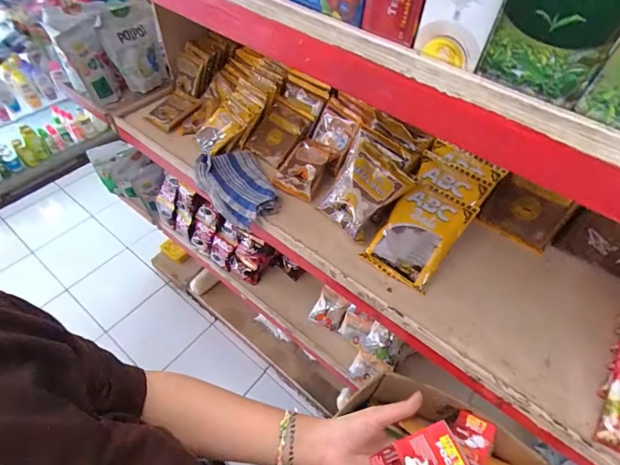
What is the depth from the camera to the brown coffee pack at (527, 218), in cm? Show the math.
Opposite edges: (492, 191), (560, 229)
True size parallel to the image plane ≈ 14.7 cm
Apparent size = √((560 - 492)² + (229 - 191)²) = 78 px
Focal length ≈ 370 px
Distance = focal length · true size / apparent size = 370 · 14.7 / 78 = 69.7 cm
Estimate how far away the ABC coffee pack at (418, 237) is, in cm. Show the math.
Opposite edges: (444, 195), (388, 276)
True size parallel to the image plane ≈ 17.5 cm
Apparent size = √((444 - 388)² + (276 - 195)²) = 98 px
Distance = focal length · true size / apparent size = 370 · 17.5 / 98 = 66.1 cm
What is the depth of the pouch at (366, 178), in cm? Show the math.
Opposite edges: (386, 149), (326, 214)
True size parallel to the image plane ≈ 17.0 cm
Apparent size = √((386 - 326)² + (214 - 149)²) = 88 px
Distance = focal length · true size / apparent size = 370 · 17.0 / 88 = 71.5 cm
